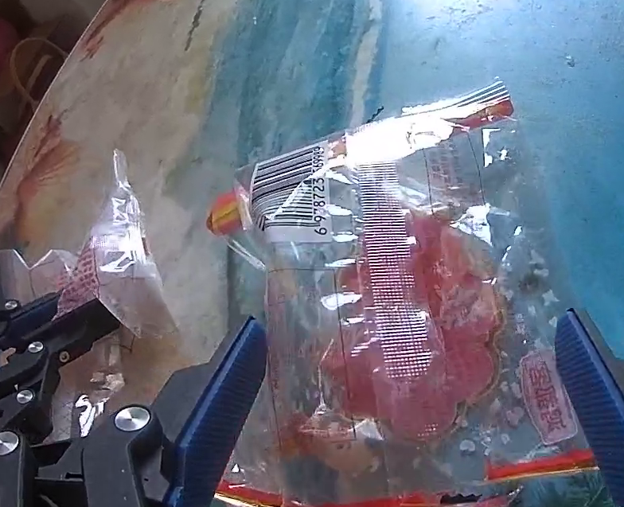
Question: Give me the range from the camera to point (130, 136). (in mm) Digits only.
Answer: 296

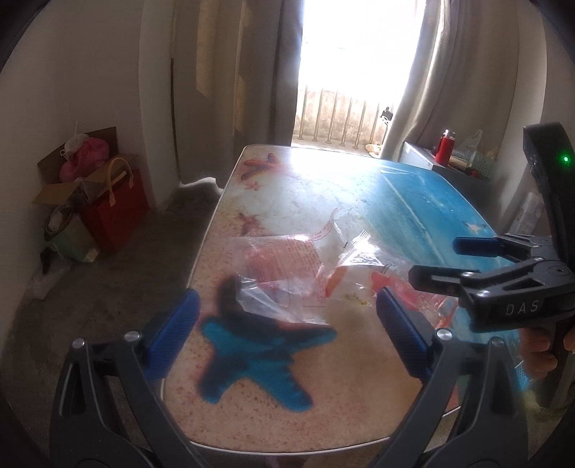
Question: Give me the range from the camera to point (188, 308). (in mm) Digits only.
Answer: 92

